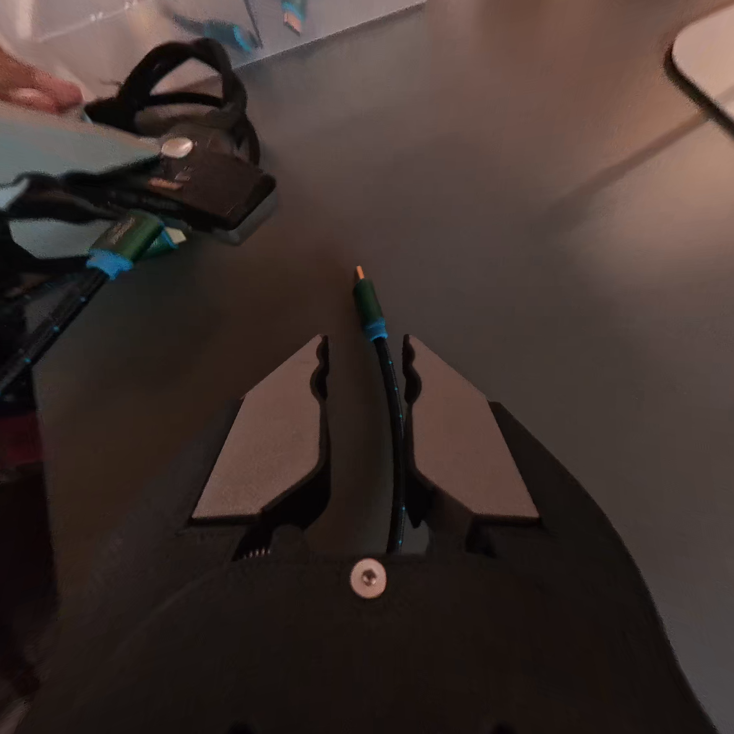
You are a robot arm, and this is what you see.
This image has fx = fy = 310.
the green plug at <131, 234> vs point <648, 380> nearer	green plug at <131, 234>
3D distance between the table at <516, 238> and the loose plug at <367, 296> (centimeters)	9.7
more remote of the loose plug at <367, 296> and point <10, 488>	point <10, 488>
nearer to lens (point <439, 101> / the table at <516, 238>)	table at <516, 238>
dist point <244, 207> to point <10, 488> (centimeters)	30.2
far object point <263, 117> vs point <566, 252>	point <263, 117>
